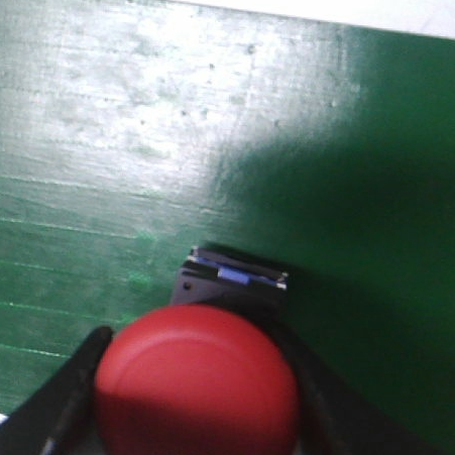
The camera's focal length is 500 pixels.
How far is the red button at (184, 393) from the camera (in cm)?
8.9
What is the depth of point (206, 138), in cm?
15.9
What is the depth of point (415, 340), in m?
0.16
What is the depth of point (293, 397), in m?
0.09
